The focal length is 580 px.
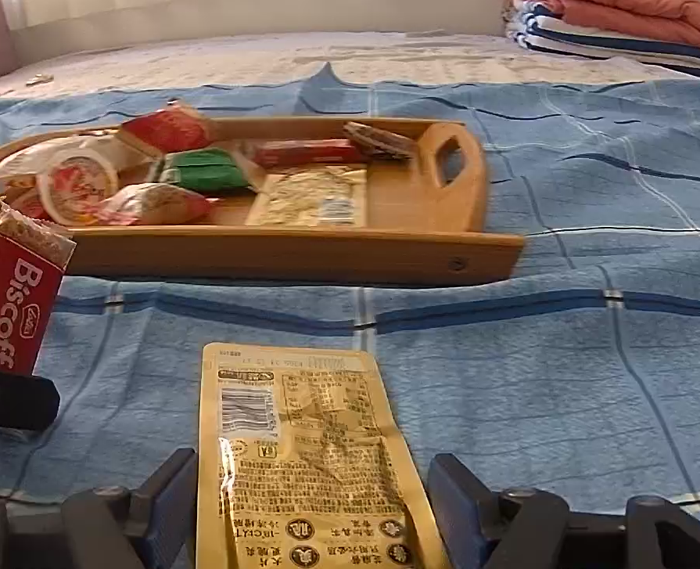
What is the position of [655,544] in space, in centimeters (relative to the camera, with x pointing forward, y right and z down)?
(7.0, 4.5, 3.7)

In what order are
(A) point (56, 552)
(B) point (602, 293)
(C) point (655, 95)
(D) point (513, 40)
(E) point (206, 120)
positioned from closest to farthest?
(A) point (56, 552)
(B) point (602, 293)
(E) point (206, 120)
(C) point (655, 95)
(D) point (513, 40)

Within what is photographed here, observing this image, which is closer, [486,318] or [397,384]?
[397,384]

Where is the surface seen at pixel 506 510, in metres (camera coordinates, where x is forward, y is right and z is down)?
(0.090, 0.027, 0.037)

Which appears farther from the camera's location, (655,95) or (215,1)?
(215,1)

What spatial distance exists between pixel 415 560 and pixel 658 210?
321 mm

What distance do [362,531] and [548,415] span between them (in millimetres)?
93

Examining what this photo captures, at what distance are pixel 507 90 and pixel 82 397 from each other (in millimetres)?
598

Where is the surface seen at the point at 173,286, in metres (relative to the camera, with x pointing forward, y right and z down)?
(0.240, -0.075, 0.000)

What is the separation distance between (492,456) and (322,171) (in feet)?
0.833

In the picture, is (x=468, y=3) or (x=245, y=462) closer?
(x=245, y=462)

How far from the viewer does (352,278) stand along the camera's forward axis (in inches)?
10.74

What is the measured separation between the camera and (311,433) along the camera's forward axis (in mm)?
153

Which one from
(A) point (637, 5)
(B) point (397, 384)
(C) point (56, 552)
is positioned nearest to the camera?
(C) point (56, 552)

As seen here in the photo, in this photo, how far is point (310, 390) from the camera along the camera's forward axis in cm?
16.8

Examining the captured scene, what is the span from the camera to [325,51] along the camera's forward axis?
115.0 centimetres

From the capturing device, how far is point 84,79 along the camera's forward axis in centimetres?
104.9

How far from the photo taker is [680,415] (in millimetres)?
184

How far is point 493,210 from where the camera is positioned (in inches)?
13.57

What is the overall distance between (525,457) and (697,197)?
316 mm

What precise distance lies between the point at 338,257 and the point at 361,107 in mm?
377

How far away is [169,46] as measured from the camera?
143.6cm

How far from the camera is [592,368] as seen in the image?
21.2 cm
